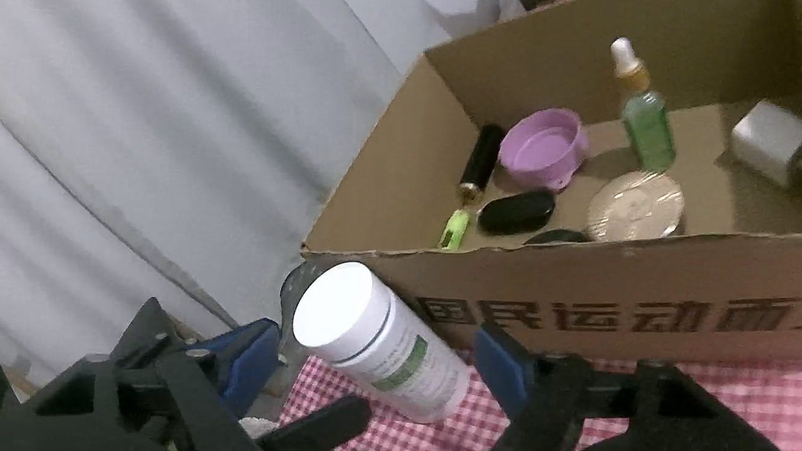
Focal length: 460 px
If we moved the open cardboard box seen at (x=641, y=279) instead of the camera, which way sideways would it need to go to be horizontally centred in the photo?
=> left
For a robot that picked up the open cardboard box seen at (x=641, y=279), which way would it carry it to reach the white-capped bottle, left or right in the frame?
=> left
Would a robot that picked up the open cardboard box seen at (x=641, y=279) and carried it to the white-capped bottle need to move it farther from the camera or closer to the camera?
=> farther
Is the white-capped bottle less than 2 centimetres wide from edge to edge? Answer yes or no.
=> no
